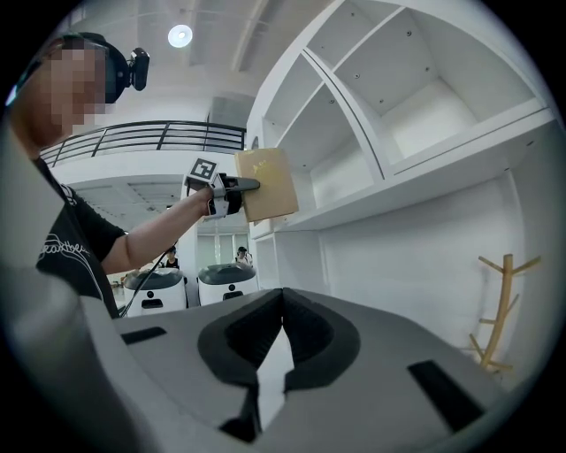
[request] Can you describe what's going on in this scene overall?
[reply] A person in a black T-shirt and a headset stands at the left, holding up a tan, flat-sided object with a device worn on the hand. Empty white shelves rise on the right, with a small wooden branching stand below them. In the background there is a dark railing on an upper level, along with a couple of white machines and other people.
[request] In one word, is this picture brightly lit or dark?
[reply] Bright
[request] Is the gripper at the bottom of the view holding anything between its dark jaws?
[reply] No, the dark jaws at the bottom don't appear to be holding anything.
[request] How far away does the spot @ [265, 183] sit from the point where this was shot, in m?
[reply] It's 0.39 m away.
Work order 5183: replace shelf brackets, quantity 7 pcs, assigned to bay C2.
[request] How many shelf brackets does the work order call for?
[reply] 7 pcs
